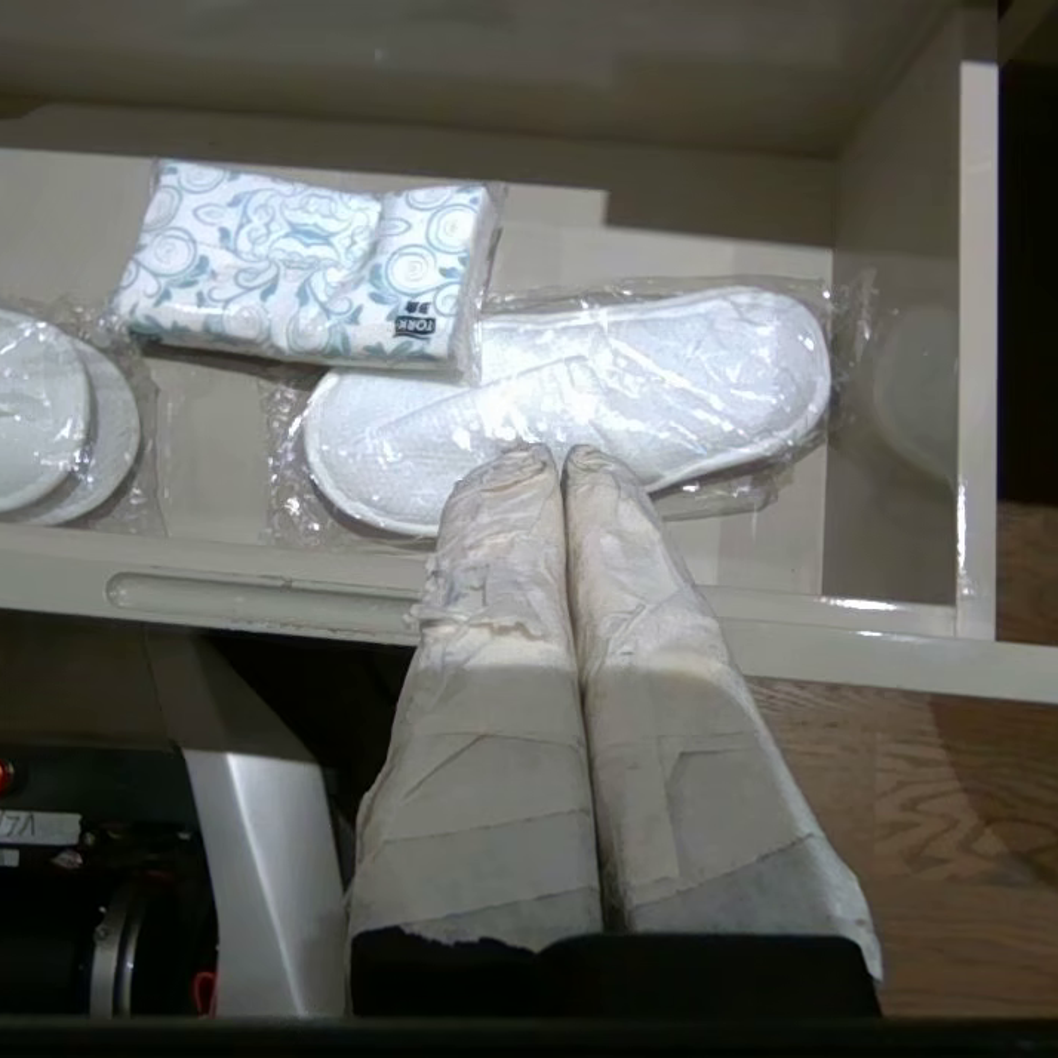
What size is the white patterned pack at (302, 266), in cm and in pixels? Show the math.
Physical size ≈ 18.8 cm
Edge pixels: (133, 252), (484, 281)
Size in the image = √((484 - 133)² + (281 - 252)²) = 352 px
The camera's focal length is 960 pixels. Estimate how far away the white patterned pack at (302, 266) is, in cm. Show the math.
Depth = focal length · physical size / size in the image = 960 · 18.8 / 352 = 51.3 cm
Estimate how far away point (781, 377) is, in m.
0.483
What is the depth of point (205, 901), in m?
0.642
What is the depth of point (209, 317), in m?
0.498
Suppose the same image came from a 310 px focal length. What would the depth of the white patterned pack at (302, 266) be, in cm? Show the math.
Depth = focal length · physical size / size in the image = 310 · 18.8 / 352 = 16.6 cm
